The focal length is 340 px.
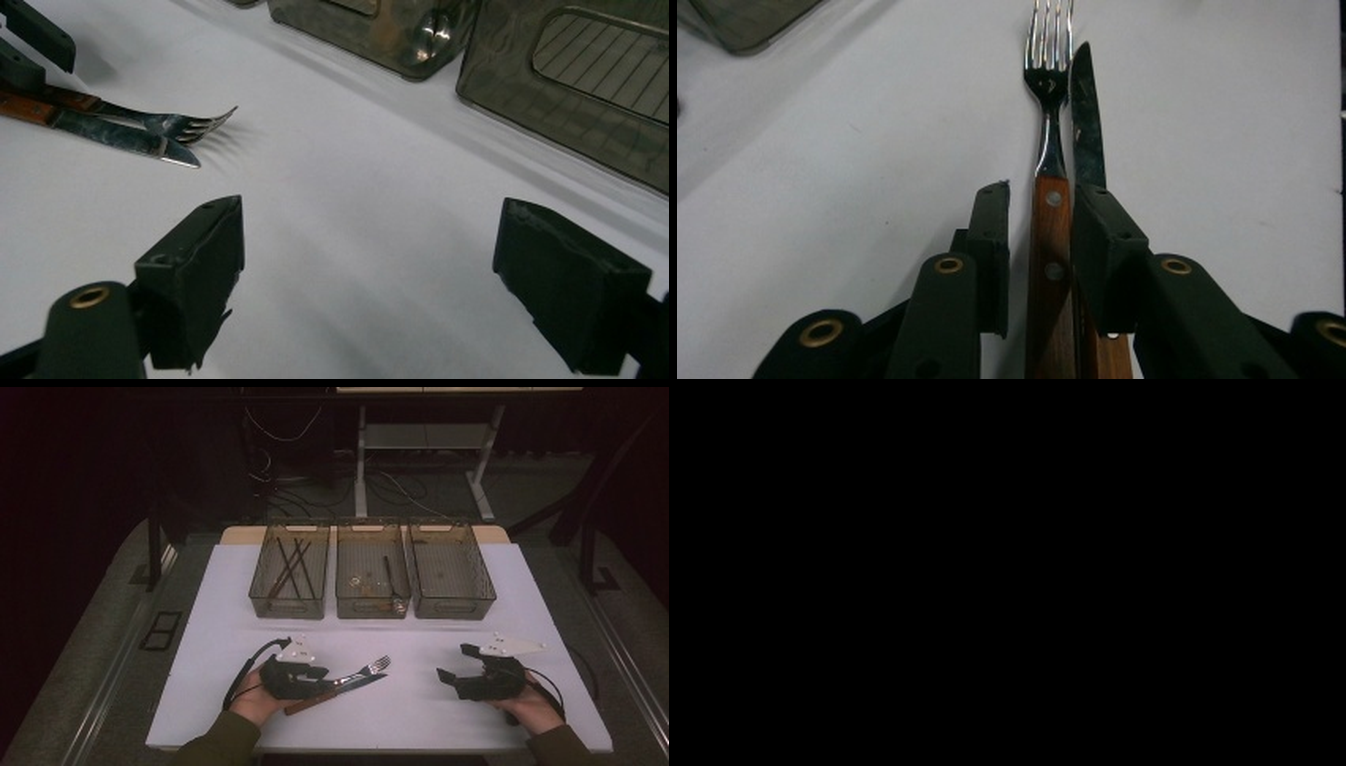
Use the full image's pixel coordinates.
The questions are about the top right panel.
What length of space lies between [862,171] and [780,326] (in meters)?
0.059

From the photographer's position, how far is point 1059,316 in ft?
0.290

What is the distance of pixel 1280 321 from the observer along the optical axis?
12.3 centimetres

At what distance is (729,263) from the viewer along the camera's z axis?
4.51 inches

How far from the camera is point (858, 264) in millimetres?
118

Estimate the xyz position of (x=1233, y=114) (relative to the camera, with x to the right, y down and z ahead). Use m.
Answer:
(0.110, -0.037, 0.169)

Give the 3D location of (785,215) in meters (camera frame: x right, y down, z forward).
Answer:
(-0.083, 0.009, 0.124)

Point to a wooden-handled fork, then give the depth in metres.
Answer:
(1048, 196), 0.113 metres

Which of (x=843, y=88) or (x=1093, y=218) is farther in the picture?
(x=843, y=88)

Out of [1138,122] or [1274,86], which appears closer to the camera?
[1138,122]

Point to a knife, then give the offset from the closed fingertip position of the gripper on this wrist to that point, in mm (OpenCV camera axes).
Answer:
[1086, 119], offset (24, -39, 40)

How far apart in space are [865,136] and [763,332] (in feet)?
0.256

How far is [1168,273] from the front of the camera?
0.067m

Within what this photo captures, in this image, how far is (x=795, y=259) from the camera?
0.117 metres

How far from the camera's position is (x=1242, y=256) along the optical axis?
0.439 feet

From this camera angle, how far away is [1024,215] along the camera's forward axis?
124mm

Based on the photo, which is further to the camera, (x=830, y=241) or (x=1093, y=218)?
(x=830, y=241)

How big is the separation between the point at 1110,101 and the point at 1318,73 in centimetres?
12.8

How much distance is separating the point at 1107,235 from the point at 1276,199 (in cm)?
12.0
